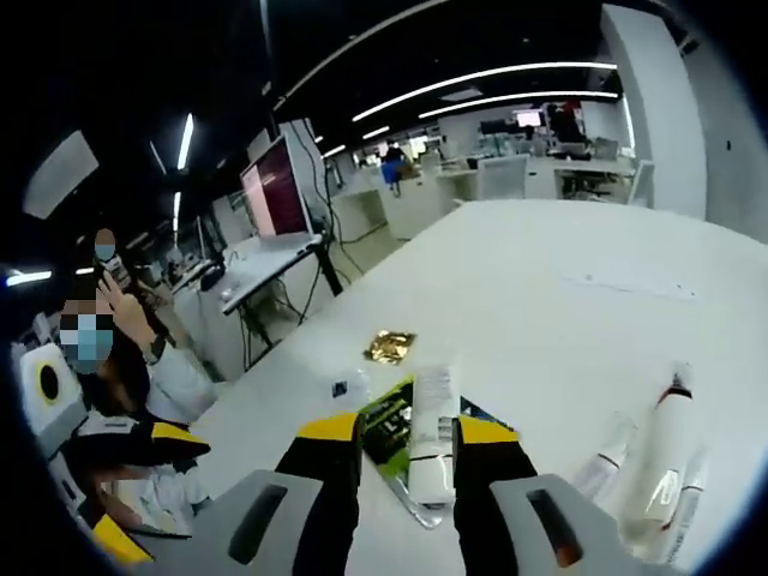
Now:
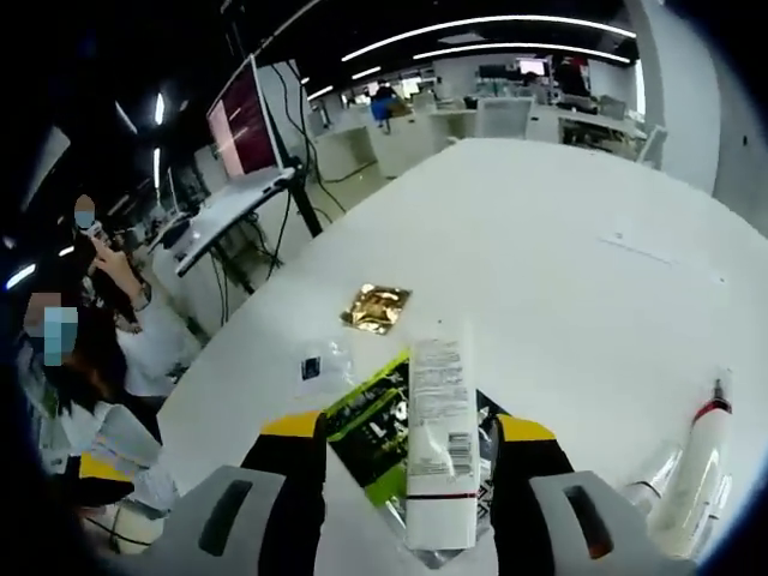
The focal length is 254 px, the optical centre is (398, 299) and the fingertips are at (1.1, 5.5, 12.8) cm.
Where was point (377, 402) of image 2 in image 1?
[390, 409]
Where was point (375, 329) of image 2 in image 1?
[388, 361]
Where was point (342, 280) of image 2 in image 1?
[362, 327]
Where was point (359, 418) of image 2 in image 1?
[376, 420]
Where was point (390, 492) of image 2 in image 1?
[397, 468]
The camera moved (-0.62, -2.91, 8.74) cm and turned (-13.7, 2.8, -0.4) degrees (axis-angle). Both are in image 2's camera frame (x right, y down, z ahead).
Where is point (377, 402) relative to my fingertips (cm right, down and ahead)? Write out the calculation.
Match in image 1: (390, 409)
Lens distortion: small
Corrected for the turn = (390, 409) rotated by (13.7, -2.8, 0.4) degrees = (378, 343)
Shift in y = 343 - 402 = -59 px
Pixels from centre = 343 - 299 = 44 px
Depth = (focal length × move down - pixels from centre × move ahead) / shift = (254 × (-2.91) - 44 × 8.74) / (-59) = (-739.14 - 384.56) / (-59) = -1123.7 / (-59) = 19.0 cm
Right of the camera ≈ -1.7 cm
Down from the camera ≈ 8.2 cm
From the fingertips = (right, down, depth) - fingertips = (-1.7, 8.2, 19.0) - (1.1, 5.5, 12.8) = (-2.8, 2.7, 6.2) cm
Between the fingers? no
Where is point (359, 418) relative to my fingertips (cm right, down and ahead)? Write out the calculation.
Match in image 1: (376, 420)
Lens distortion: small
Corrected for the turn = (376, 420) rotated by (13.7, -2.8, 0.4) degrees = (365, 352)
Shift in y = 352 - 418 = -66 px
Pixels from centre = 352 - 299 = 53 px
Depth = (focal length × move down - pixels from centre × move ahead) / shift = (254 × (-2.91) - 53 × 8.74) / (-66) = (-739.14 - 463.22) / (-66) = -1202.36 / (-66) = 18.2 cm
Right of the camera ≈ -3.1 cm
Down from the camera ≈ 9.3 cm
From the fingertips = (right, down, depth) - fingertips = (-3.1, 9.3, 18.2) - (1.1, 5.5, 12.8) = (-4.2, 3.8, 5.4) cm
Between the fingers? no
